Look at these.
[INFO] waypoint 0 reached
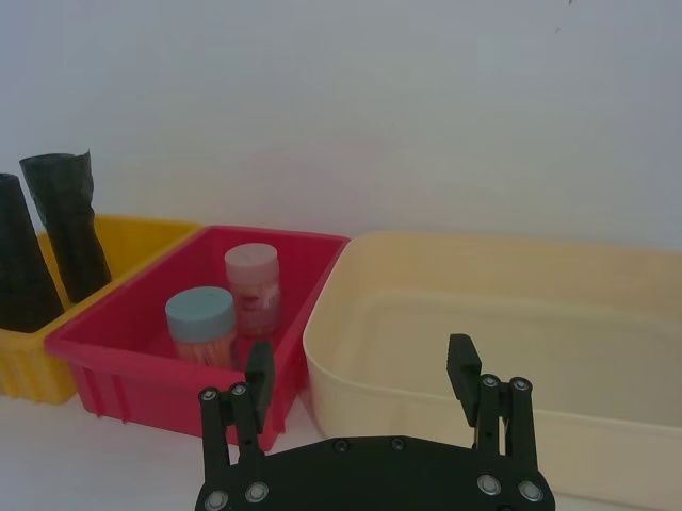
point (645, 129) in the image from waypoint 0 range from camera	37.4cm
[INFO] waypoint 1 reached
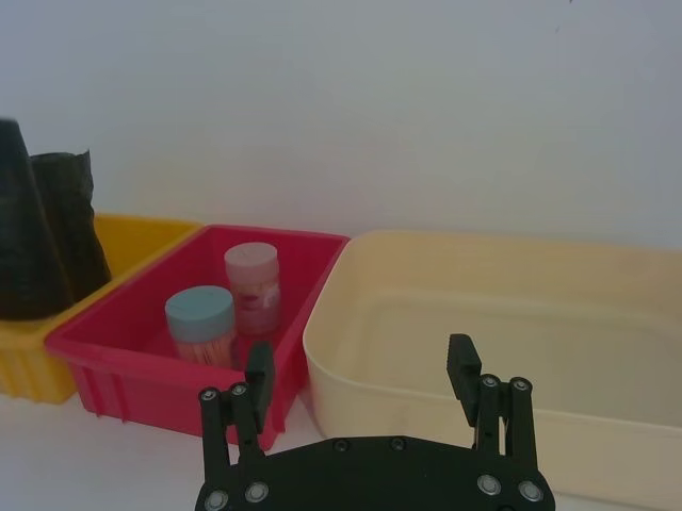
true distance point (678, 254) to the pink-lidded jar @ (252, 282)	39.3cm
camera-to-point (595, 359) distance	37.0cm
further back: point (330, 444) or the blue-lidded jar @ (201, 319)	the blue-lidded jar @ (201, 319)
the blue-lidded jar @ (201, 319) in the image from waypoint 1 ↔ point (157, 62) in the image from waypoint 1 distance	33.1cm
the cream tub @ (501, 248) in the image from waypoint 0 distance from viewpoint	42.9cm
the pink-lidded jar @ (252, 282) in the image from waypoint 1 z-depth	38.0cm
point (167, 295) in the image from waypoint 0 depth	41.8cm
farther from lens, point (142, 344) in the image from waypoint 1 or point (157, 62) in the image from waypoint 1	point (157, 62) in the image from waypoint 1
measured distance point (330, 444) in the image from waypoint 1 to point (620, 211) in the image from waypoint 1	42.6cm
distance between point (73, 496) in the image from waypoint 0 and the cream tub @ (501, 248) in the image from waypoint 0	40.8cm
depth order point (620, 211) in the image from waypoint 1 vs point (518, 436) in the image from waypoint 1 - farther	point (620, 211) in the image from waypoint 1
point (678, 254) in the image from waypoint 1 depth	38.6cm
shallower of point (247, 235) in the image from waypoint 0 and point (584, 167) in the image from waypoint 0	point (584, 167) in the image from waypoint 0
